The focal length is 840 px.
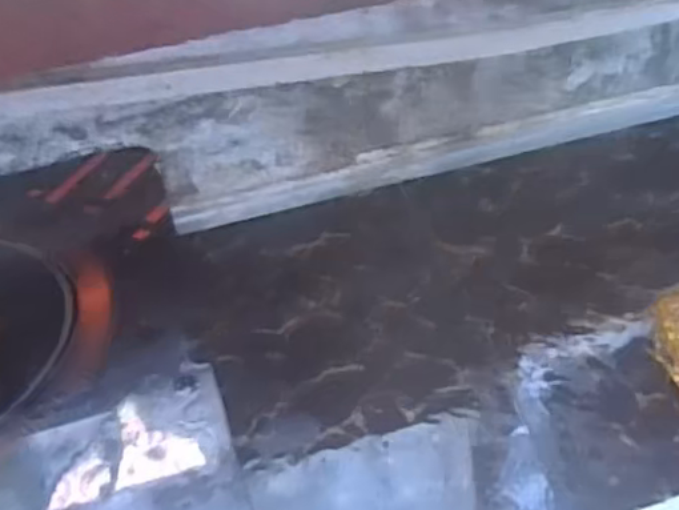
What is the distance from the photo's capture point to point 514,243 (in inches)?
26.10

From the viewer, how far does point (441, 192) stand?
0.72m

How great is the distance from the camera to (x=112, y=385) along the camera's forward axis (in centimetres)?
48.8

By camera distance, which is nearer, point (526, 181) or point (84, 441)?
point (84, 441)

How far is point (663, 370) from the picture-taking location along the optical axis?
0.55 meters

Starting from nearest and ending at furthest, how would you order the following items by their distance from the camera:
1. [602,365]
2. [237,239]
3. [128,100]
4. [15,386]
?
[15,386]
[602,365]
[128,100]
[237,239]

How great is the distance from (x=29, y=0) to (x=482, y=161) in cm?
39.1

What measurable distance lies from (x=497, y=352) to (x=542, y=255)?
0.353ft

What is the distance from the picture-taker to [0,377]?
50.4 cm

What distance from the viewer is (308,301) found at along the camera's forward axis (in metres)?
0.63

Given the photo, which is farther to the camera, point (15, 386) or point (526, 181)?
point (526, 181)

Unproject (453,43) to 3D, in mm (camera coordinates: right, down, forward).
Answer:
(91, -168, 655)

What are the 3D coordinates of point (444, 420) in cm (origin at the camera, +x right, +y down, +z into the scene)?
(6.9, 10.8, 54.8)

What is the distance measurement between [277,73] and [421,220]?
16.7 centimetres

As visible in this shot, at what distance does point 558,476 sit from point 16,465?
1.016ft

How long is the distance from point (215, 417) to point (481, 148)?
1.305 ft

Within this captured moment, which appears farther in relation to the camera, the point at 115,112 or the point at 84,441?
the point at 115,112

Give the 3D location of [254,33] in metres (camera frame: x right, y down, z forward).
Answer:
(-0.062, -0.164, 0.619)

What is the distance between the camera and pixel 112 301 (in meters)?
0.54

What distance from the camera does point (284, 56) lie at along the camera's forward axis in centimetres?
62.7

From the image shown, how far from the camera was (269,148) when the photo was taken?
27.72 inches

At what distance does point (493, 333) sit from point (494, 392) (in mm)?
51

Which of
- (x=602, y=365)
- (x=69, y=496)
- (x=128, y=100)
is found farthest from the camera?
(x=128, y=100)
